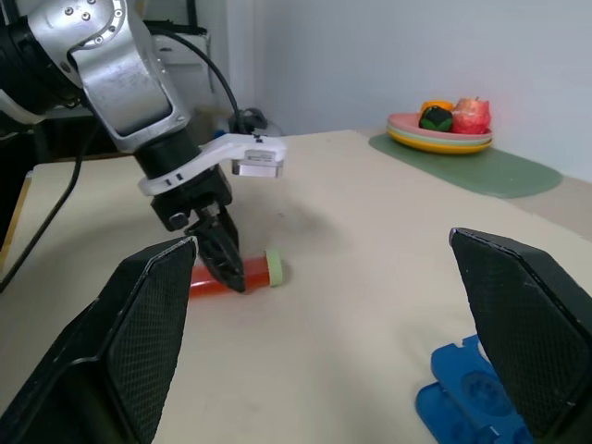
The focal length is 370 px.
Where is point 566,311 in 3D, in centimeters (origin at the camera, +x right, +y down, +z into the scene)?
(4.7, 1.5, 6.1)

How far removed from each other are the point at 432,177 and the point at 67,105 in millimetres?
507

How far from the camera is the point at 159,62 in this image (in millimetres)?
268

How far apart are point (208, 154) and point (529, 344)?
0.809 feet

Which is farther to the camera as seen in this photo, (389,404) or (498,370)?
(389,404)

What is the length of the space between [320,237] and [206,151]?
0.17 metres

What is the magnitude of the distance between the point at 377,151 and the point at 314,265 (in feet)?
1.33

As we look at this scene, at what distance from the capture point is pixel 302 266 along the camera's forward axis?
0.36 meters

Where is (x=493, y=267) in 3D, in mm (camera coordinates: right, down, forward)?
(45, 10, 81)

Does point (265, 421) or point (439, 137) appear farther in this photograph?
point (439, 137)

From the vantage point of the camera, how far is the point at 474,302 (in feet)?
0.29

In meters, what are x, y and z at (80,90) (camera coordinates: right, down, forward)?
(-0.154, -0.097, 0.264)

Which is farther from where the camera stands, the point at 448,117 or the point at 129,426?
the point at 448,117

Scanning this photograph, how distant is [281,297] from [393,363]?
4.16 inches

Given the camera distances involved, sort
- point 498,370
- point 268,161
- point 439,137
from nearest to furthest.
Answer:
point 498,370
point 268,161
point 439,137

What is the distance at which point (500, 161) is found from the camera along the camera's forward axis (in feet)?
2.16

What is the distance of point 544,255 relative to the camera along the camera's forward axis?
0.07m

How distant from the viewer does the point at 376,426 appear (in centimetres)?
22.3

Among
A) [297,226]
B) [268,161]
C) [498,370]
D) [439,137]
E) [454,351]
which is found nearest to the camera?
[498,370]

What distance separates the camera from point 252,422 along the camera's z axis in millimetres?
221

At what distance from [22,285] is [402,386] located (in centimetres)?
32.8

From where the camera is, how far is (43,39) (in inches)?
9.30

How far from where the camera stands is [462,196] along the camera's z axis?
52.2 cm
